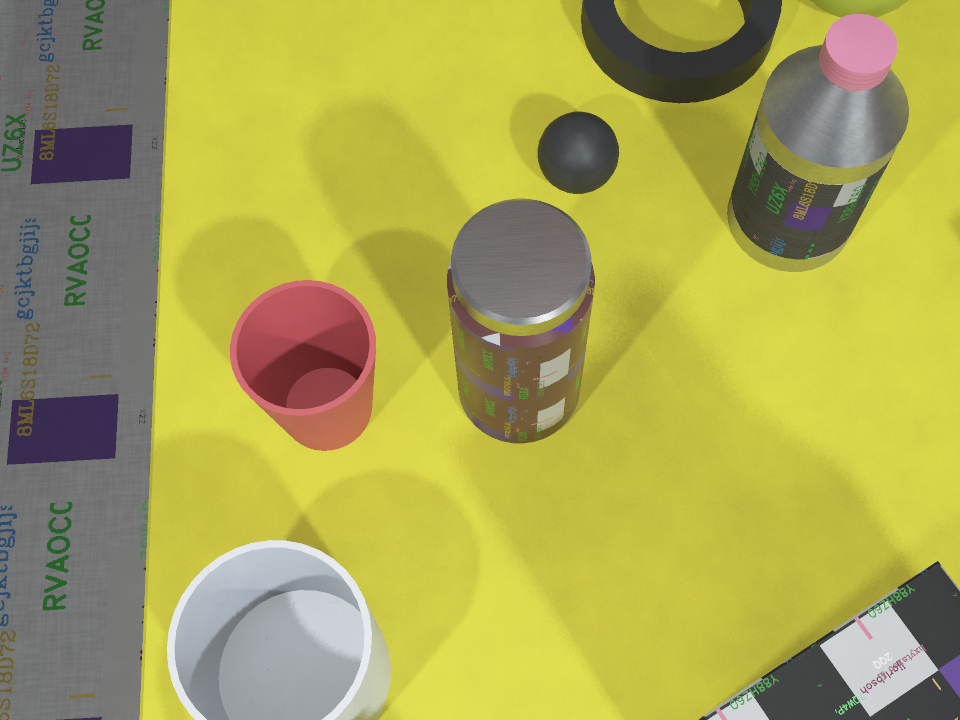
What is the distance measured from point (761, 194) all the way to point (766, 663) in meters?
0.222

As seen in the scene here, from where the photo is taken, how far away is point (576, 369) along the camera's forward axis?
1.913 ft

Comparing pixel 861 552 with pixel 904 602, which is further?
pixel 861 552

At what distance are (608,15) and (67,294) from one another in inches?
32.36

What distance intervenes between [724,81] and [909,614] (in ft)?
1.172

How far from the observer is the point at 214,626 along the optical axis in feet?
1.902

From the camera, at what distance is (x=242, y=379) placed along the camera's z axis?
575 mm

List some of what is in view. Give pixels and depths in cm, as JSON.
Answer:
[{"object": "ball", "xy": [578, 152], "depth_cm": 66.1}, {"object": "jar", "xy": [520, 317], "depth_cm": 50.8}]

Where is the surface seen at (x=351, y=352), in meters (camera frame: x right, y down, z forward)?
(-0.063, -0.004, 0.633)

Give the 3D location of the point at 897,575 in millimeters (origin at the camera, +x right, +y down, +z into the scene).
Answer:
(198, 102, 617)

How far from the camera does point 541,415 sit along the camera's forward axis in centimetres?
60.6

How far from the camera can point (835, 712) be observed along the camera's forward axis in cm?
42.6

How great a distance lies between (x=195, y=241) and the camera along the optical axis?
69.2cm

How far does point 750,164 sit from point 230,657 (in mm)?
340

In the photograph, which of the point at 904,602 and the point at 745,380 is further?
the point at 745,380

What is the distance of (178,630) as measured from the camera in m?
0.529

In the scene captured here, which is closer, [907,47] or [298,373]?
[298,373]

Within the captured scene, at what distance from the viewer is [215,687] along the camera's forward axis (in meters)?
0.592
